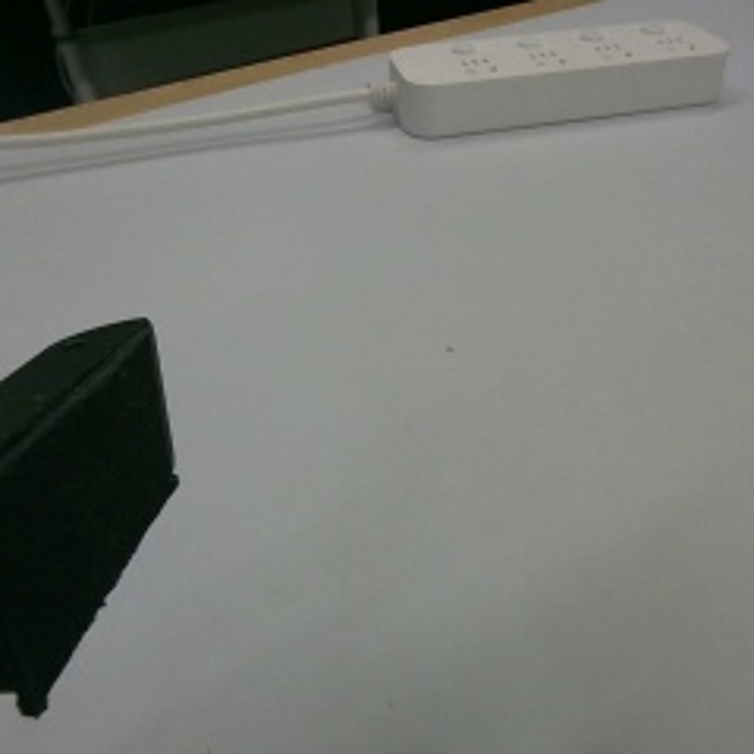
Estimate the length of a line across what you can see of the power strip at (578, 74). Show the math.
Real size ≈ 19.6 cm
Endpoints: (399, 94), (724, 58)
Size in pixels = √((724 − 399)² + (94 − 58)²) = 327 px
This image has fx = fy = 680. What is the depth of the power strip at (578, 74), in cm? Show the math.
Depth = focal length × real size / size in pixels = 680 × 19.6 / 327 = 40.8 cm
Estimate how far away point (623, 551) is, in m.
0.194
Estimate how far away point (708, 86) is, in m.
0.415
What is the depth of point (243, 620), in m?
0.182
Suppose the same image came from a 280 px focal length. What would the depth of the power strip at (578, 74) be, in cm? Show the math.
Depth = focal length × real size / size in pixels = 280 × 19.6 / 327 = 16.8 cm
